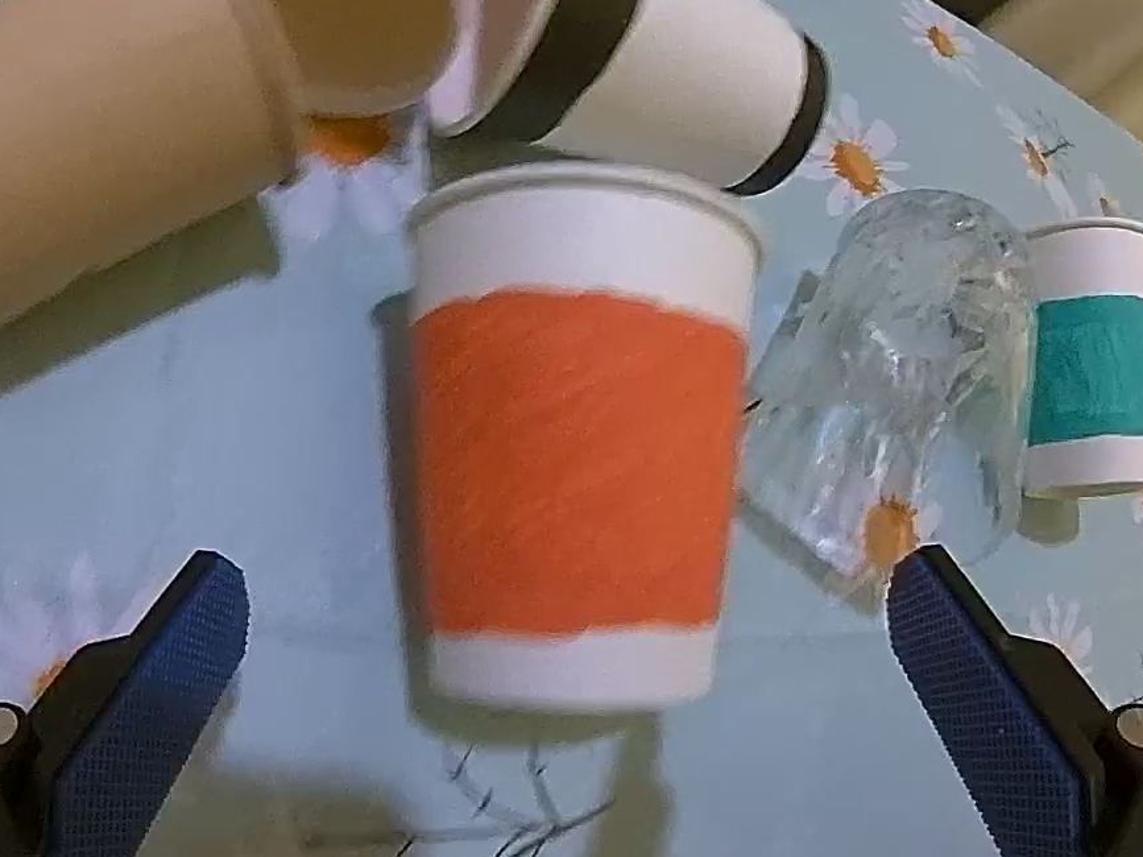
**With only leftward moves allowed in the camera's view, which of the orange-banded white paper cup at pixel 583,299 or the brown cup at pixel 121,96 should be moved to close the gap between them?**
The orange-banded white paper cup.

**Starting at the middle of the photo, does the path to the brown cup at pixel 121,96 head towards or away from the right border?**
Away from.

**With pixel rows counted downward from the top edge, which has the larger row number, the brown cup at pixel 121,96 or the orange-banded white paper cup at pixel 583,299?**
The orange-banded white paper cup.

